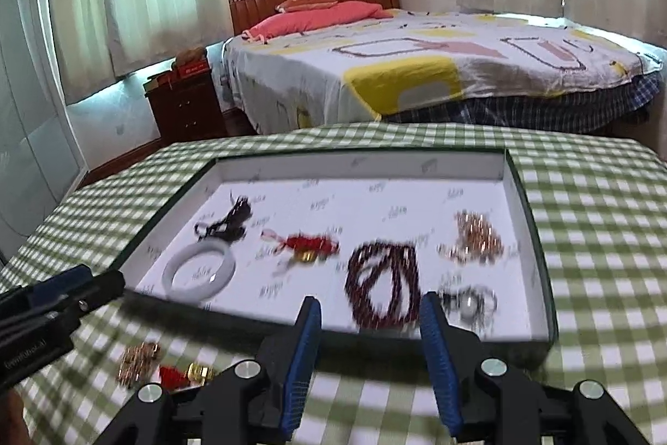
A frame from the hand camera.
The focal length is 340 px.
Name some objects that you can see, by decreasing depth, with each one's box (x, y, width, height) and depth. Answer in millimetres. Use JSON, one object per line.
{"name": "brown wooden nightstand", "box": [145, 72, 83, 73], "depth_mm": 1862}
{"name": "red pillow", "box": [242, 1, 152, 41], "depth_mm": 1771}
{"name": "black cord", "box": [194, 197, 58, 46], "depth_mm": 293}
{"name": "red cord ornament", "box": [262, 230, 78, 34], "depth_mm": 260}
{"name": "dark red bead necklace", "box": [345, 242, 76, 88], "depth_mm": 247}
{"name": "white bangle bracelet", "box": [162, 237, 74, 67], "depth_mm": 244}
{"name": "silver bracelet", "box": [438, 285, 60, 42], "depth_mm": 192}
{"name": "red gold charm", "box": [187, 363, 29, 23], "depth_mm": 179}
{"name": "red cord ornament", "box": [159, 366, 31, 26], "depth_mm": 174}

